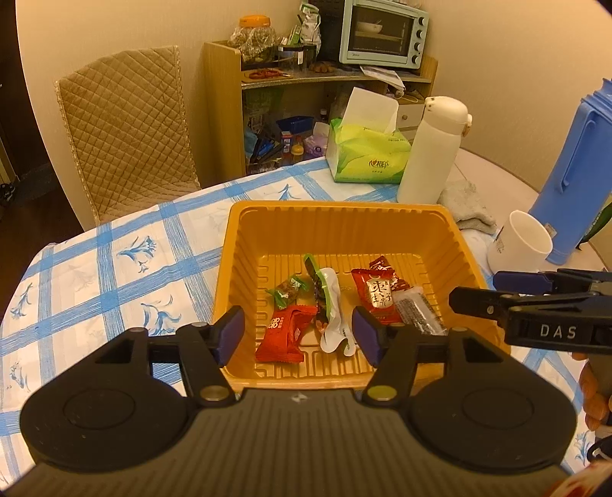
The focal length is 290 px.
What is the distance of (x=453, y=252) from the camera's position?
30.4 cm

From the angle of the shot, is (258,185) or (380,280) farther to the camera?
(258,185)

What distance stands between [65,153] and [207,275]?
105.8cm

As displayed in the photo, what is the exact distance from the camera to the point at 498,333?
0.22 m

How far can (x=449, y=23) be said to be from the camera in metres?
0.80

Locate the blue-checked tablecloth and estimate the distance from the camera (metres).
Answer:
[114,260], 0.331 metres

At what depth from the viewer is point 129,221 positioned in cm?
38.3

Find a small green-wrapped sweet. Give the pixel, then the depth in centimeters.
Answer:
(289, 292), 30.3 centimeters

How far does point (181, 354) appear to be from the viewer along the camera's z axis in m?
0.08

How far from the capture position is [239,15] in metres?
0.84

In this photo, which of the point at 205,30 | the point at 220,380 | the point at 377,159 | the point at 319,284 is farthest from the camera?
the point at 205,30

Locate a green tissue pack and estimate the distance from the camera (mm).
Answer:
(367, 156), 436 mm

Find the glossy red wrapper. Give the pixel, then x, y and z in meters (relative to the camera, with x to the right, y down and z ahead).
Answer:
[283,337], at (-0.014, 0.087, 0.252)

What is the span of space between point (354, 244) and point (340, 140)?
18.2 cm

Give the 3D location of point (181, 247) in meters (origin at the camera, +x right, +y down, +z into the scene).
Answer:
(-0.155, 0.008, 0.355)

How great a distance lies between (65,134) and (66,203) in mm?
1069

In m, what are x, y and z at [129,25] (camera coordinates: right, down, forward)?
(-0.612, -0.781, 0.662)

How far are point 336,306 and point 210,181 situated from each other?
1172mm

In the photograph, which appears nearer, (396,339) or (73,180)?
(396,339)

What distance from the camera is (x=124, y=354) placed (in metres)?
0.08

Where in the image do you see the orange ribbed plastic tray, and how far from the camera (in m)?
(337,218), 0.334 m

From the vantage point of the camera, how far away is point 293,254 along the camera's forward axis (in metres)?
0.36
